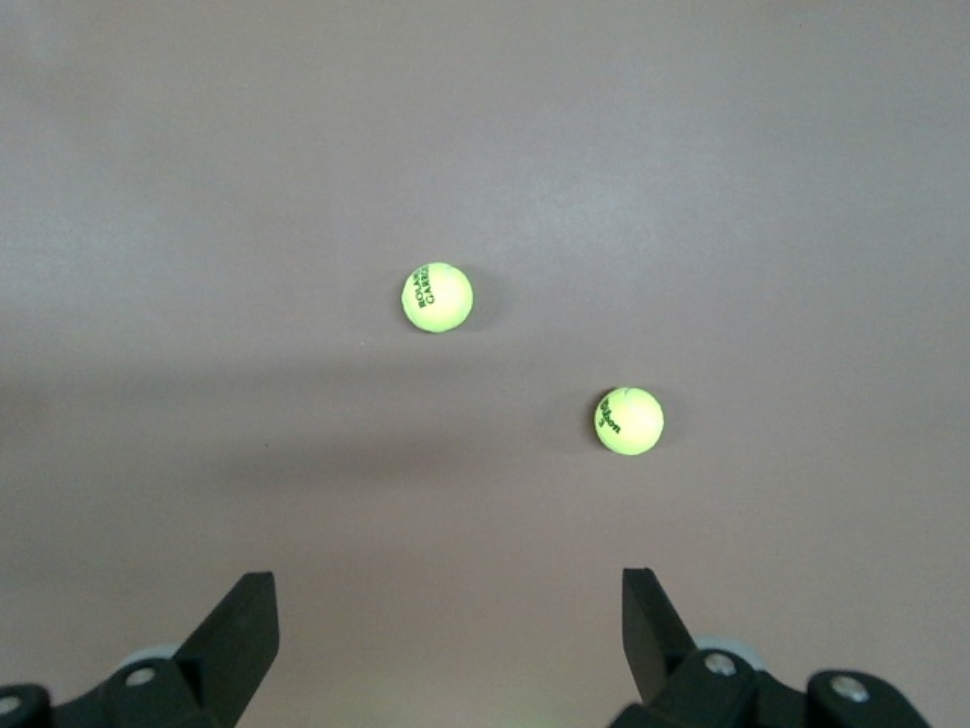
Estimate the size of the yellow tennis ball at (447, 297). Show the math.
Real size ≈ 6.7 cm
Edge pixels: (402, 297), (472, 297)
Apparent size = 472 - 402 = 70 px
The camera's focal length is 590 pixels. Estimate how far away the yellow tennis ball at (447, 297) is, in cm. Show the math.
Distance from the camera = focal length · real size / apparent size = 590 · 6.7 / 70 = 56.5 cm
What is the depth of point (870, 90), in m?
0.580
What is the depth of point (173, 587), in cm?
65.9
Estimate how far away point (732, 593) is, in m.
0.663
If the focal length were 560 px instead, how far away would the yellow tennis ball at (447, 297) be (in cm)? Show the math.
Distance from the camera = focal length · real size / apparent size = 560 · 6.7 / 70 = 53.6 cm
